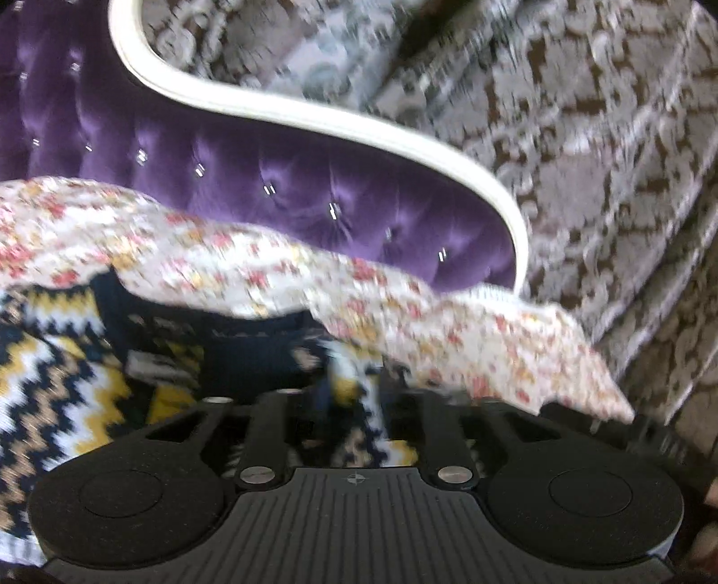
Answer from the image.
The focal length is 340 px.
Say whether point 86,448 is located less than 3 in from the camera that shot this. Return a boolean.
False
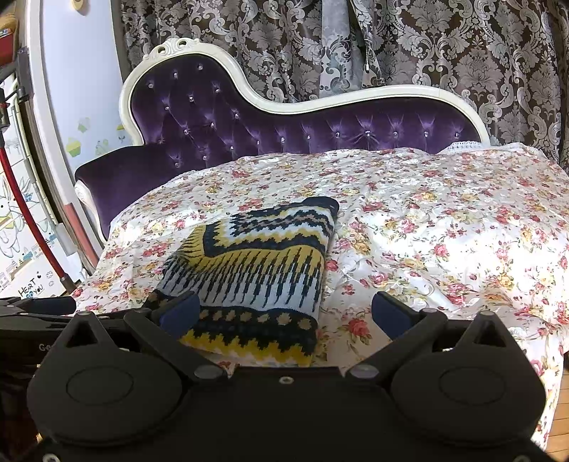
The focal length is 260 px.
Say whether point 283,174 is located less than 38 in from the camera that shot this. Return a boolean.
True
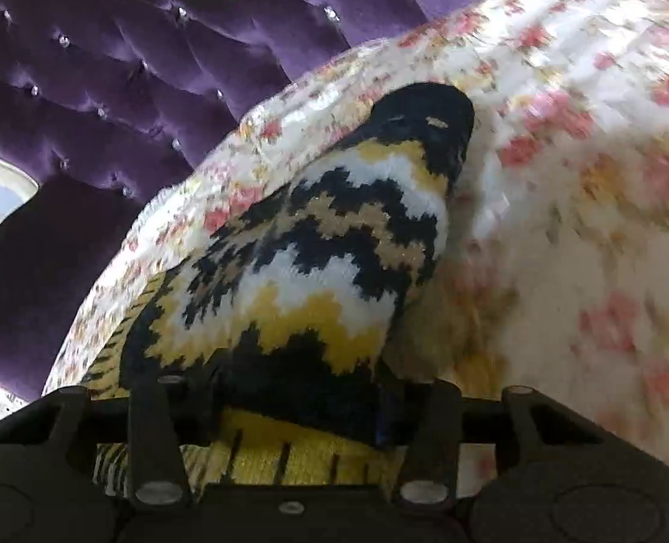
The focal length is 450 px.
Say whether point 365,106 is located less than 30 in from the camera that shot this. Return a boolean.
True
